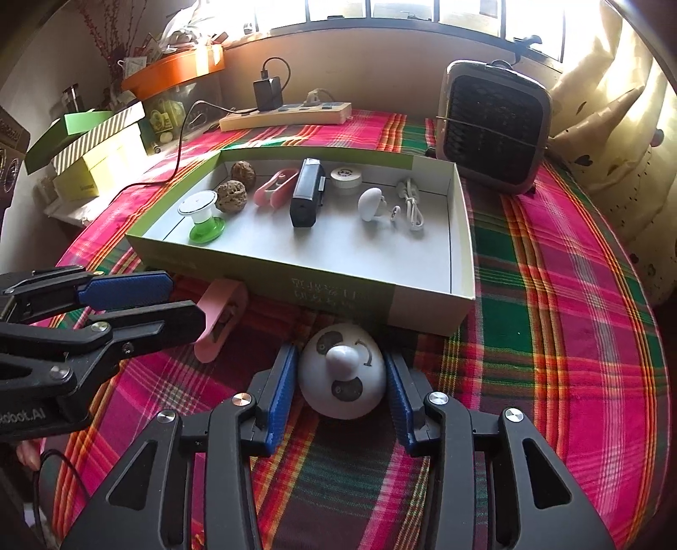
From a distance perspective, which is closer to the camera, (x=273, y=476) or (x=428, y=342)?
(x=273, y=476)

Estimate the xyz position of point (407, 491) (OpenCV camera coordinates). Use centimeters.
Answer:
(3.1, 9.1, 8.5)

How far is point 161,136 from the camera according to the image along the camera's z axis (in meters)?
0.450

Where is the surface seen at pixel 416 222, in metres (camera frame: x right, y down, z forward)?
(0.059, -0.045, 0.183)

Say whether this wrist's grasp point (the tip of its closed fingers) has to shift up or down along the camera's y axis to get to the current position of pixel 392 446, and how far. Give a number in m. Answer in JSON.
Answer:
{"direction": "down", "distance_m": 0.037}

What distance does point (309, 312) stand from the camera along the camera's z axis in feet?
0.481

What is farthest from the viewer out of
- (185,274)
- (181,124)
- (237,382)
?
(181,124)

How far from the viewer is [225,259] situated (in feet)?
0.433

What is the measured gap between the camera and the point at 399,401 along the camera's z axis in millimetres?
81

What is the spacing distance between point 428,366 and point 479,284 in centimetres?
7.0

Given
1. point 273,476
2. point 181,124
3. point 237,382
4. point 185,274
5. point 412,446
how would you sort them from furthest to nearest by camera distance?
point 181,124, point 185,274, point 237,382, point 273,476, point 412,446

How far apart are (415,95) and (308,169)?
0.408 m

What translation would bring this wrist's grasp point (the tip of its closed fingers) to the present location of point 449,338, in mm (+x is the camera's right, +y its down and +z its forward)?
(61, -7, 2)

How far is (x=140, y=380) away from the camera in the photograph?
0.391 feet

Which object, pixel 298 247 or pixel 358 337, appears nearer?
pixel 358 337

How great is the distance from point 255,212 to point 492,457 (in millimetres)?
226

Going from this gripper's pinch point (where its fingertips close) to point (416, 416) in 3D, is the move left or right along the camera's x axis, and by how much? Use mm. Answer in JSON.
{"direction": "right", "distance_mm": 24}

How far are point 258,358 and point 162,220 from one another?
0.525 feet

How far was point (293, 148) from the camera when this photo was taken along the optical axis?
0.221 m

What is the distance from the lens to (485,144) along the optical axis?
0.197 meters

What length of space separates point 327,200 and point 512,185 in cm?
18.8

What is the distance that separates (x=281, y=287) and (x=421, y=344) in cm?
8.0

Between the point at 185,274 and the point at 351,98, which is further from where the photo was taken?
the point at 351,98

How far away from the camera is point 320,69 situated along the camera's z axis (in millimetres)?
431

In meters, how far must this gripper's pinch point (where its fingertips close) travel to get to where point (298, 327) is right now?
0.028

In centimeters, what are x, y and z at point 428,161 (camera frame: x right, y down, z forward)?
(7.8, -10.4, 19.4)

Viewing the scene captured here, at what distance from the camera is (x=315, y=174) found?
7.66 inches
